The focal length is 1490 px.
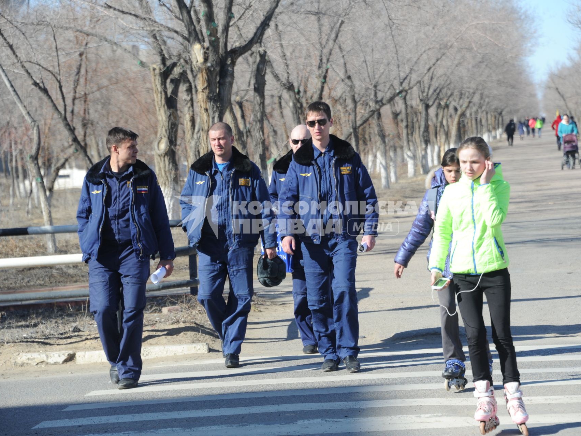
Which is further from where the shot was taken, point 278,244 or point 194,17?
point 194,17

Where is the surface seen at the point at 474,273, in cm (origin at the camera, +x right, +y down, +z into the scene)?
(111, 34, 896)

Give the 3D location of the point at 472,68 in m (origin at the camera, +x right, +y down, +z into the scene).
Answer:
(8.03, -6.58, 65.50)

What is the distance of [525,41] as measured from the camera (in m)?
66.3

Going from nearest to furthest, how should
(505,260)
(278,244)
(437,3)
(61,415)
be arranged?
(505,260), (61,415), (278,244), (437,3)

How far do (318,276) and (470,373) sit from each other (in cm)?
157

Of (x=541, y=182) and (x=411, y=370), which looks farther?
(x=541, y=182)

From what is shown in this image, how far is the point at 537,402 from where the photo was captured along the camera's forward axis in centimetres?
1000

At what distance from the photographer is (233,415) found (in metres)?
10.2

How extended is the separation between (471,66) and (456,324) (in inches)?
2052

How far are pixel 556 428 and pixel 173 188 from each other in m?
29.6

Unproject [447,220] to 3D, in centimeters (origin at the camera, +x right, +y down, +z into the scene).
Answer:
(98, 1, 930)

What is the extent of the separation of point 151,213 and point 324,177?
4.77ft

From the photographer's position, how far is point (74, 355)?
1450 centimetres

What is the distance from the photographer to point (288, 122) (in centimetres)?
7300

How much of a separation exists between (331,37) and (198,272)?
23867 mm

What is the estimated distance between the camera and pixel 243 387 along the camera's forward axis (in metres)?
11.7

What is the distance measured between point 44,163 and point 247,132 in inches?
497

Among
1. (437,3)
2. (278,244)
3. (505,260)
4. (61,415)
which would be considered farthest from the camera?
(437,3)

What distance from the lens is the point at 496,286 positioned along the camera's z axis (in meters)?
8.94

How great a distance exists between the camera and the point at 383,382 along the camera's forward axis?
1144cm

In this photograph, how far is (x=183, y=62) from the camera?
29065 mm

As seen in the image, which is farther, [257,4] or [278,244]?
[257,4]
